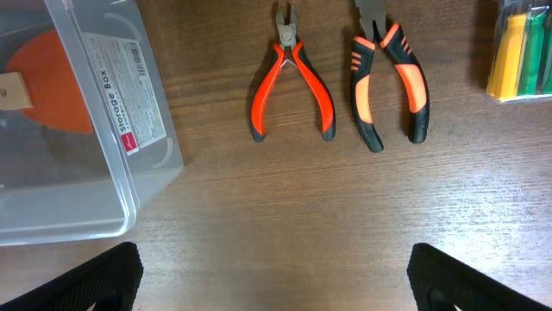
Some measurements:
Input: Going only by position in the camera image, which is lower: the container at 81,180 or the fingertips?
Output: The fingertips.
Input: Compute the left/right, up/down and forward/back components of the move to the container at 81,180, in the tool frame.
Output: Left by 21.9 cm; down by 8.6 cm; forward by 20.1 cm.
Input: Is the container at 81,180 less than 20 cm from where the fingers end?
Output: No.
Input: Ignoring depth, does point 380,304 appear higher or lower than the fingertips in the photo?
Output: Lower.
